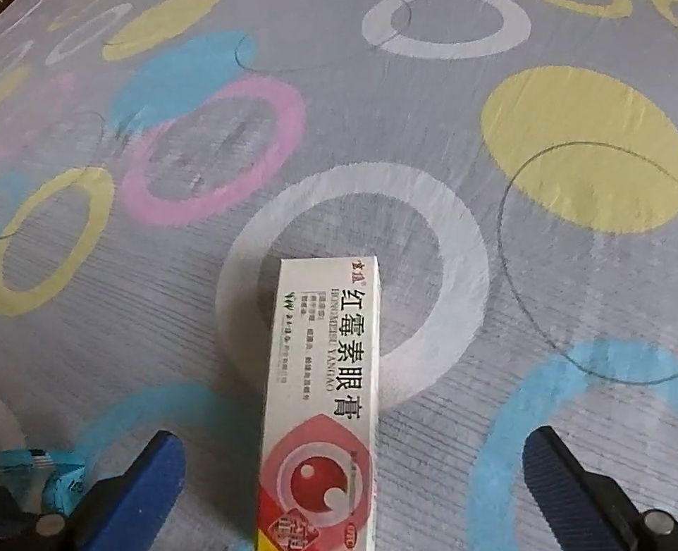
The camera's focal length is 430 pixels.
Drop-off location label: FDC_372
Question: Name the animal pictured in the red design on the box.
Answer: It's not an animal; it's an eye-like design.

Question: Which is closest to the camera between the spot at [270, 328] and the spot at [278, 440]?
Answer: the spot at [278, 440]

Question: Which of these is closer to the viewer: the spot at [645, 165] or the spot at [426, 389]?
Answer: the spot at [426, 389]

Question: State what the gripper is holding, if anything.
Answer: Nothing, it's empty.

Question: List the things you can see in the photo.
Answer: A small white and red medicine box and a shiny blue packet lie on a patterned sheet, with two gripper fingers at the bottom edge.

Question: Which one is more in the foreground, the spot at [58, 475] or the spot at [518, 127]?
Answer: the spot at [58, 475]

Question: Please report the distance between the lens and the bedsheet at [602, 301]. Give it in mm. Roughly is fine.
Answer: 140 millimeters

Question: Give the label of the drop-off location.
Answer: The drop-off location label is FDC_372.

